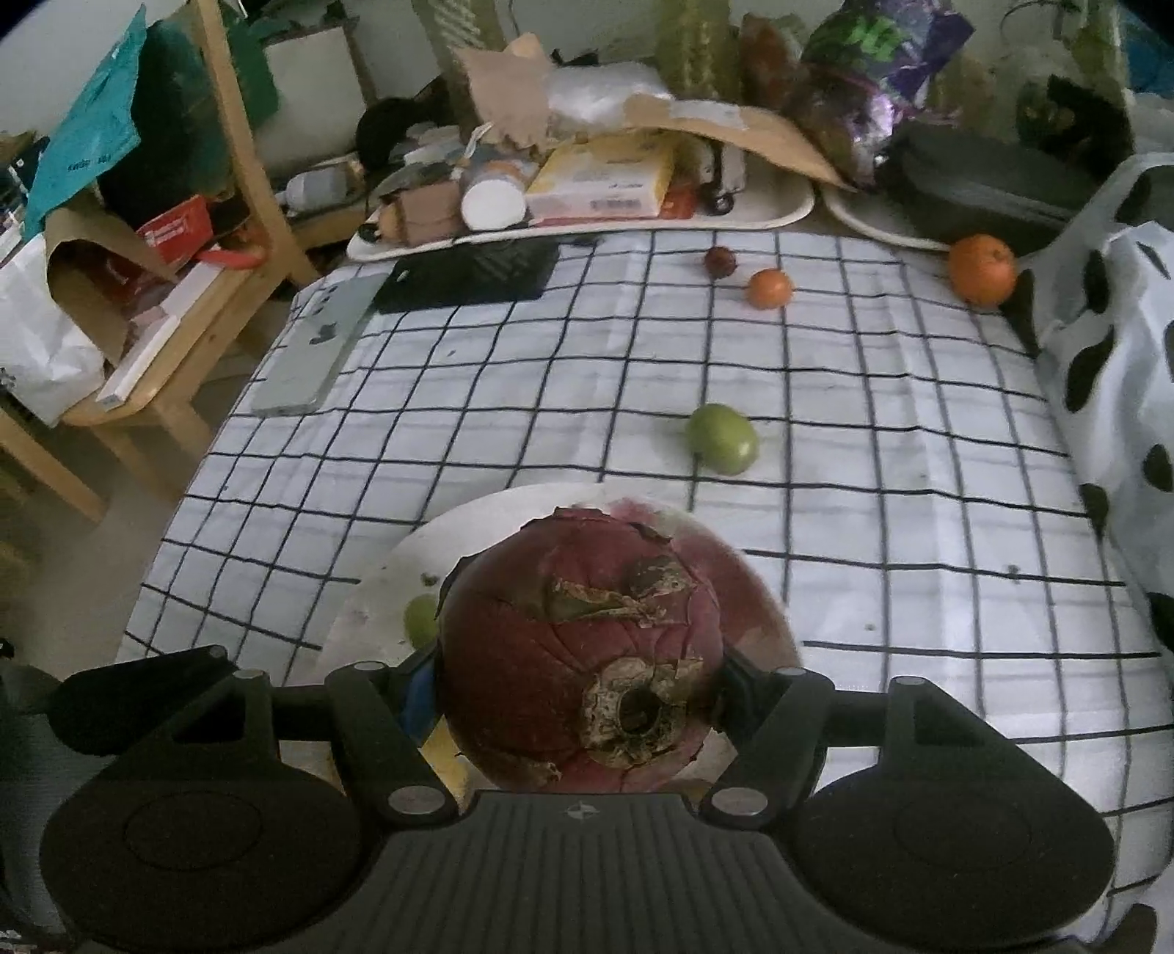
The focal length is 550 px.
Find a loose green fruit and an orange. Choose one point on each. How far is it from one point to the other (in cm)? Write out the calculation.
Loose green fruit: pixel (723, 439), depth: about 24.4 cm
Orange: pixel (982, 268), depth: about 25.5 cm
Difference across the image: about 22.5 cm
Depth difference = 25.5 - 24.4 = 1.1 cm
Straight-line distance = sqrt(difference across the image^2 + depth difference^2) = sqrt(22.5^2 + 1.1^2) = 22.5 cm
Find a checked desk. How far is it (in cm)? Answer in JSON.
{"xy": [881, 441], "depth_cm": 24.7}
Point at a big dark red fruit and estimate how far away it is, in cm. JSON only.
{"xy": [580, 646], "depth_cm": 9.3}
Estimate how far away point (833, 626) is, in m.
0.21
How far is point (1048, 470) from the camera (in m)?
0.21
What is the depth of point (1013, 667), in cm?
17.5
